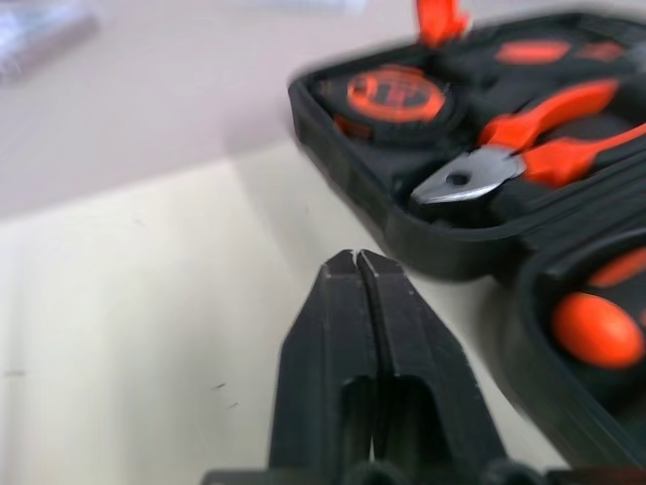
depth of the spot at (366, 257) Looks like 3.5 inches.
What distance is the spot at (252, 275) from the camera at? Somewhere near 5.9 inches.
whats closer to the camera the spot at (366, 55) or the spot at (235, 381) It's the spot at (235, 381).
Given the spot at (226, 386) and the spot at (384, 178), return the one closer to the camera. The spot at (226, 386) is closer.
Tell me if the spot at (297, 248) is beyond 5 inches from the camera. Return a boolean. True
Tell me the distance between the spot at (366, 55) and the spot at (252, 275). I get 5.5 inches.
